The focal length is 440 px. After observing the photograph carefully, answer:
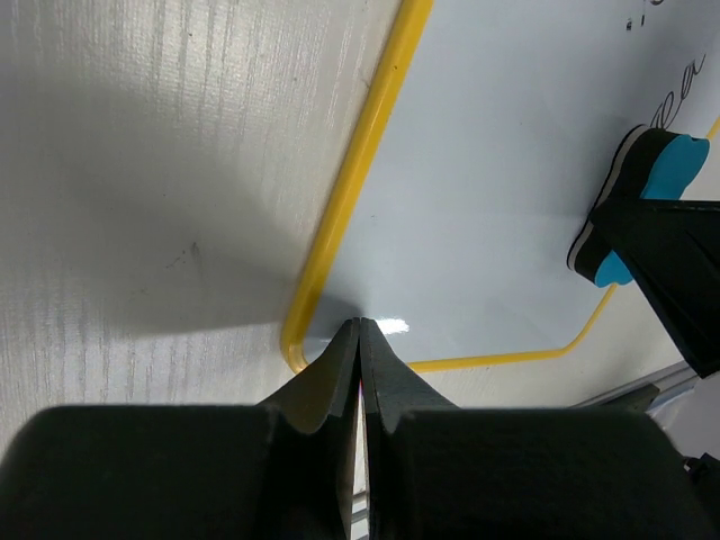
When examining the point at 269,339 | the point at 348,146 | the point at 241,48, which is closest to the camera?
the point at 241,48

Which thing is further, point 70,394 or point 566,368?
point 566,368

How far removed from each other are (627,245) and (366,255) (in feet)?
0.390

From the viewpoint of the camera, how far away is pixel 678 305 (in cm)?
16.7

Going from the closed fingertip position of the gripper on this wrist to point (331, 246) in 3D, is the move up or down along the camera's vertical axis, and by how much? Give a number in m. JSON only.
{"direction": "up", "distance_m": 0.026}

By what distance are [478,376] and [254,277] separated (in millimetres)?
148

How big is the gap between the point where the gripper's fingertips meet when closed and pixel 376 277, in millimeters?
18

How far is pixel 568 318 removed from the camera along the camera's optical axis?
25.4 cm

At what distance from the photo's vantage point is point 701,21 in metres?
0.174

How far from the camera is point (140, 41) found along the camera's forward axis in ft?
0.272

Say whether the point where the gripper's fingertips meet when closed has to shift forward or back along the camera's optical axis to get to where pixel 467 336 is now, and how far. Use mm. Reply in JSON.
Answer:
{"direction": "forward", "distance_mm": 52}

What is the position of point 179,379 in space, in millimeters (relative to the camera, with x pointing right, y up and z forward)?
(-53, -30, 128)

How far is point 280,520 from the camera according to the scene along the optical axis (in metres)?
0.038

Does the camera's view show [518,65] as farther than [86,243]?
Yes

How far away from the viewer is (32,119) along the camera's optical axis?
0.264 feet

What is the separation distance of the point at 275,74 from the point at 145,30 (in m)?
0.027

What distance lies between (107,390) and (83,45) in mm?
84

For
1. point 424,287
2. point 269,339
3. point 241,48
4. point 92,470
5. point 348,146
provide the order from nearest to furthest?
1. point 92,470
2. point 241,48
3. point 348,146
4. point 269,339
5. point 424,287

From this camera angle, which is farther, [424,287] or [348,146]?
[424,287]

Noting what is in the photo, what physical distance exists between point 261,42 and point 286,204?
1.52 inches

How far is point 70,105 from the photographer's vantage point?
0.270ft

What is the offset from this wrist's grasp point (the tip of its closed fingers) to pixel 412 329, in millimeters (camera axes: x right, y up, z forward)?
(21, -3, 25)

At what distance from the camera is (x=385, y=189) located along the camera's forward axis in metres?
0.131

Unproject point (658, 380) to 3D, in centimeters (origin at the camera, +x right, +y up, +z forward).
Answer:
(31.9, -11.2, 47.1)

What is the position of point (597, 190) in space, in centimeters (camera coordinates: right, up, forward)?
(10.6, 3.9, 19.8)

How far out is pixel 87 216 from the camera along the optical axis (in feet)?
0.306
